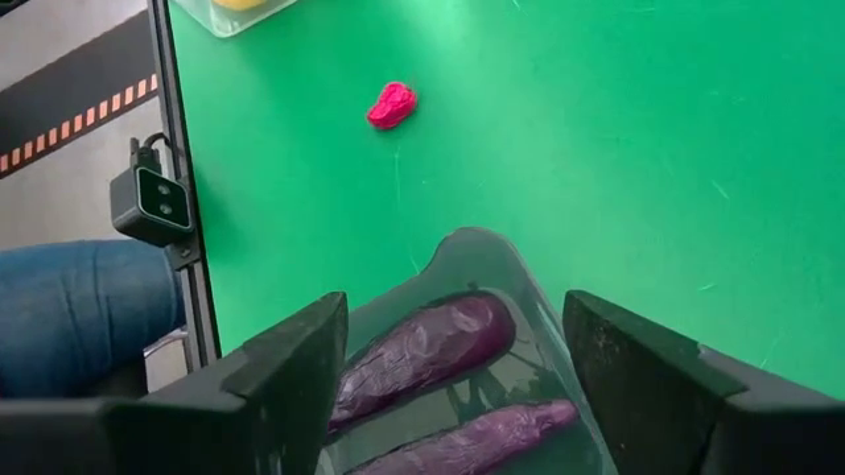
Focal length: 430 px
Question: The purple eggplant at (456, 335): nearer than 20 centimeters to the end effector's fingertips? Write 1 for yes and 0 for no.
Answer: 1

